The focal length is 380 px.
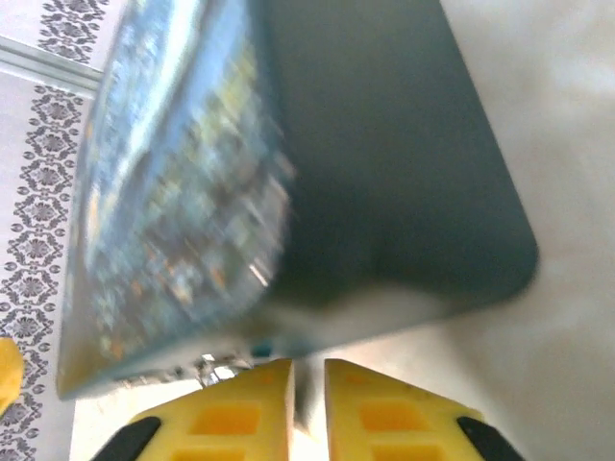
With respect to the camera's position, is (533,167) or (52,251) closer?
(533,167)

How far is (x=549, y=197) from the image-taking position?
0.285 feet

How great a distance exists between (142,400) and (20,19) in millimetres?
588

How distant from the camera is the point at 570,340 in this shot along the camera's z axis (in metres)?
0.080

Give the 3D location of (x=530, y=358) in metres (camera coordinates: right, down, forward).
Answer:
(0.051, 0.028, 0.086)

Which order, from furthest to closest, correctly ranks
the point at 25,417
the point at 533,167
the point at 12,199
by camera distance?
the point at 12,199, the point at 25,417, the point at 533,167

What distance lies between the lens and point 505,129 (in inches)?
3.81

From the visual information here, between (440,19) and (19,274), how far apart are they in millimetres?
666

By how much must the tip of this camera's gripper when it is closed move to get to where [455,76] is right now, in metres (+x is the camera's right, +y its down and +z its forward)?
(0.037, -0.076, 0.003)

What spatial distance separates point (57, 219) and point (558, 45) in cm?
69.5

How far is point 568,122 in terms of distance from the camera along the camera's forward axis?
8.6 centimetres

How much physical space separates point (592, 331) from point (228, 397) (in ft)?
0.246

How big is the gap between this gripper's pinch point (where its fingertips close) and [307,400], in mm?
58

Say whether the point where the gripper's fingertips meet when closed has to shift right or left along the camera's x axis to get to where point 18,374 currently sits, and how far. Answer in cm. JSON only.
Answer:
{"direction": "left", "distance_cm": 14.1}

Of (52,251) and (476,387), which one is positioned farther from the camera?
(52,251)

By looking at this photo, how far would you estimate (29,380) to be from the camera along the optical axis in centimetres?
54.4

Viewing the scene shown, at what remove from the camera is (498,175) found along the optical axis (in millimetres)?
88

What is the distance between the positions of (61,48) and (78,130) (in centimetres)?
12.8

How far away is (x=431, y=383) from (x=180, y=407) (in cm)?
6.9

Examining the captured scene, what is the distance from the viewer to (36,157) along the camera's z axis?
60.6cm

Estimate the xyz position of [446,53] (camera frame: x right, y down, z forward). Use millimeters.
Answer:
(37, -48, 99)

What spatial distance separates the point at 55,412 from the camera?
553 millimetres

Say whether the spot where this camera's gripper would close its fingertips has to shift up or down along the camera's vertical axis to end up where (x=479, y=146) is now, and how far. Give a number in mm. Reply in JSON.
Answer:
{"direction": "up", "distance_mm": 56}

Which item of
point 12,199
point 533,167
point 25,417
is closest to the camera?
point 533,167

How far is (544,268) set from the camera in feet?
0.282

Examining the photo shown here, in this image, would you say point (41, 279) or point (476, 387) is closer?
point (476, 387)

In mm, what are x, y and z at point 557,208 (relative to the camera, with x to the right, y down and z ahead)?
(57, -6, 85)
